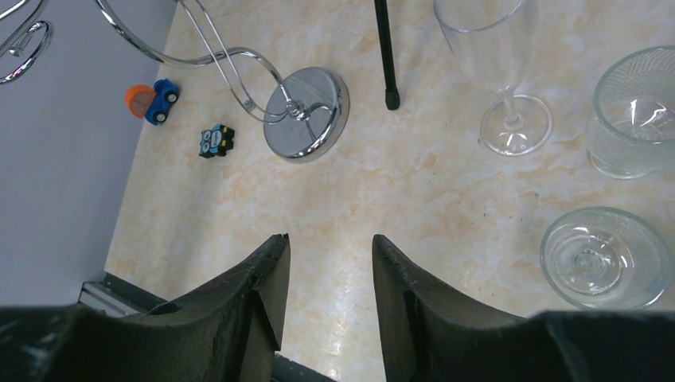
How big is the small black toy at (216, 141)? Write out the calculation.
Actual span: about 5.7 cm
Edge pixels: (216, 125), (216, 156)
Span in the image = 156 - 125 = 31 px
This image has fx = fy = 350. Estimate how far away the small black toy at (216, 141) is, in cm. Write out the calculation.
Depth = focal length * actual span / span in the image = 350 * 5.7 / 31 = 64.4 cm
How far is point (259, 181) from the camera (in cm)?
54.6
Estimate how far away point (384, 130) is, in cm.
44.8
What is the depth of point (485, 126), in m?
0.381
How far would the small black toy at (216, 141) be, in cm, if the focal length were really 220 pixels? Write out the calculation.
Depth = focal length * actual span / span in the image = 220 * 5.7 / 31 = 40.5 cm
